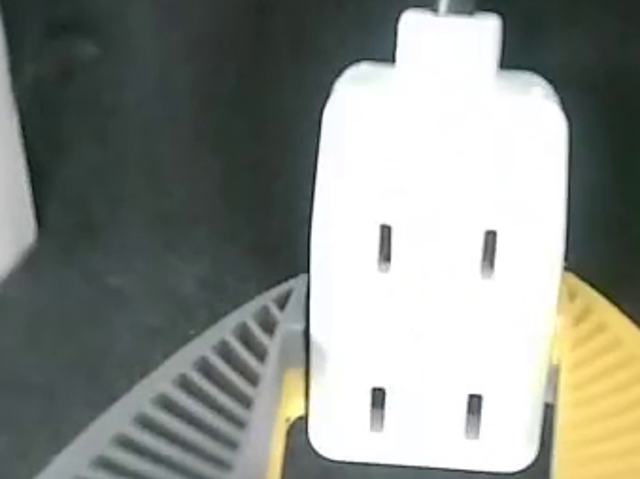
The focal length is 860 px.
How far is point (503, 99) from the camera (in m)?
0.098
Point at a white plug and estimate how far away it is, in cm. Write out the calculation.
Position in the image: (437, 234)
Opposite edges: (422, 464), (454, 16)
Size in pixels = √((454 − 422)² + (464 − 16)²) = 449 px
Physical size ≈ 5.7 cm
Distance = focal length × physical size / size in pixels = 860 × 5.7 / 449 = 10.9 cm
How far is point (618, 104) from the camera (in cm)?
11.3
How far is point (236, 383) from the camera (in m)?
0.101
